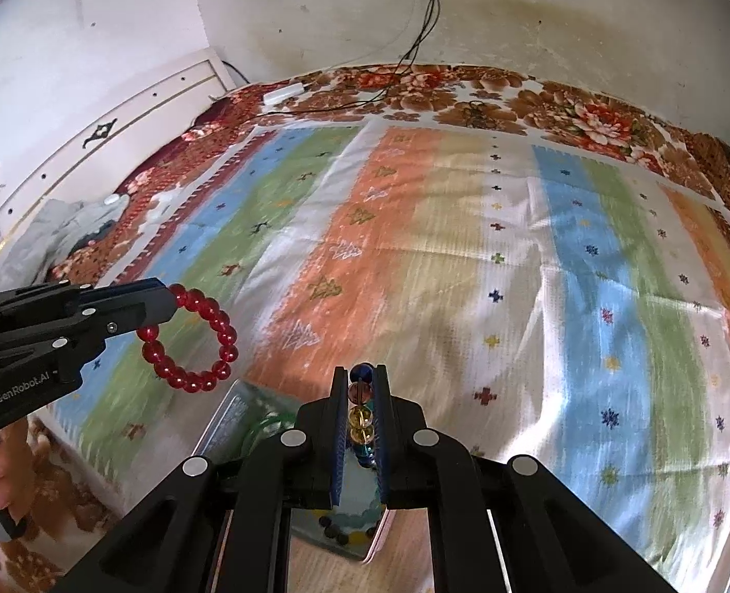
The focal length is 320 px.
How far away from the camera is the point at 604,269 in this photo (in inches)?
12.55

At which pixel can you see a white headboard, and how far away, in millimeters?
(124, 120), 685 millimeters

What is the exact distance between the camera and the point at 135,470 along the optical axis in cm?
22.5

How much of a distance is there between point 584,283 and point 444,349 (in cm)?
19.4

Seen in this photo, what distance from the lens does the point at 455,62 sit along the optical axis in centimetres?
75.7

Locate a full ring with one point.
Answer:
[196,336]

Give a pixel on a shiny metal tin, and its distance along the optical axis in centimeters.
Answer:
(232, 414), 21.9 centimeters

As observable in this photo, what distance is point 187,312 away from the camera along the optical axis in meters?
0.358

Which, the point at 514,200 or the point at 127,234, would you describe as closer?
the point at 514,200

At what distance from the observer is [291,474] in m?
0.068

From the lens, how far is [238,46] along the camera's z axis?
0.893 m

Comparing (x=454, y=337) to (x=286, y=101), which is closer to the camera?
(x=454, y=337)

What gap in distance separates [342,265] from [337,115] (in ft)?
1.859

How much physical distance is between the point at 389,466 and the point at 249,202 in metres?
0.524

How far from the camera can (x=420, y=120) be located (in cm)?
66.0

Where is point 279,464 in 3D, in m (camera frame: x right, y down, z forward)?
(-0.020, 0.040, 0.067)

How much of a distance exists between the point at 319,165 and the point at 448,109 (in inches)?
15.63

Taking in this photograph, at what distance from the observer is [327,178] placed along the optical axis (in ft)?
1.724

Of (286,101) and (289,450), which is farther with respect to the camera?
(286,101)

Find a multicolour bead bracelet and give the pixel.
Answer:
(359,414)

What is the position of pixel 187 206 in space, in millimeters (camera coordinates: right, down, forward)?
(-355, -182, 546)
